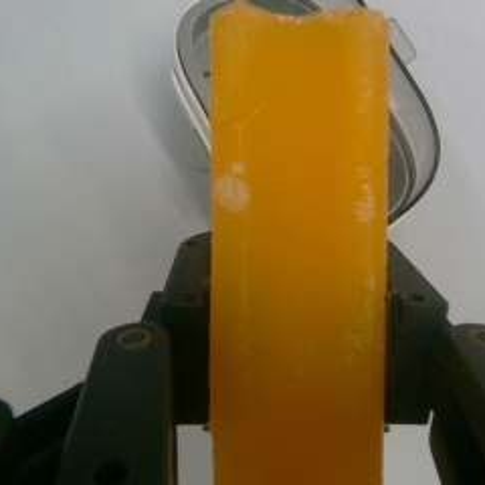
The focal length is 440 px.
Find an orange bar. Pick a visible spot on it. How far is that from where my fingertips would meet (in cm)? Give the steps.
Where the fingertips would meet: at (280, 267), depth: about 11.2 cm
Orange bar: at (298, 65), depth: about 7.3 cm
Ahead = object depth - fingertip depth = 7.3 - 11.2 = -3.9 cm
Right of the fingertips: about 0.0 cm
Down from the fingertips: about -3.6 cm
Distance = sqrt(ahead^2 + right^2 + down^2) = sqrt((-3.9)^2 + 0.0^2 + (-3.6)^2) = 5.3 cm
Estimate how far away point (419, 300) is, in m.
0.079
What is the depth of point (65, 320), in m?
0.210
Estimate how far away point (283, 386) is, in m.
0.075
